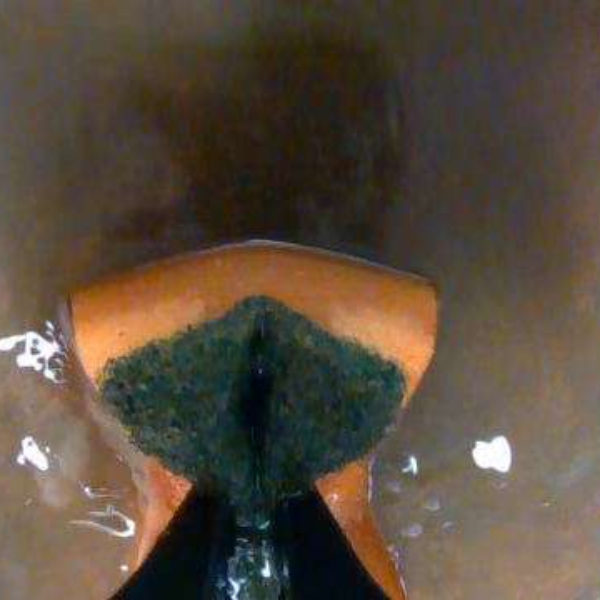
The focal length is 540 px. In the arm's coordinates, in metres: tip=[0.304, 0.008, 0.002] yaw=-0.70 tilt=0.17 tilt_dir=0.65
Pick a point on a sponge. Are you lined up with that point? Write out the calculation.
Sponge: pixel (254, 392)
Going straight down, the gripper lands at: (246, 460)
Gap right in the picture ≈ 0.000 m
Gap up in the picture ≈ 0.026 m
Picture right, in the arm's axes = (cos(yaw), sin(yaw)) = (cos(-0.70), sin(-0.70)) = (0.765, -0.644)
Picture up, in the arm's axes = (-sin(yaw), cos(yaw)) = (0.644, 0.765)
Move = gap right × picture right + gap up × picture up = 0.000 × (0.765, -0.644) + 0.026 × (0.644, 0.765) = (0.017, 0.020) m
Target = tip + move = (0.304, 0.008) + (0.017, 0.020) = (0.321, 0.028) m
Length of the move = √(0.017² + 0.020²) = 0.026 m
Lined up (within 0.02 m)? 0.026 ≥ 0.02, so no
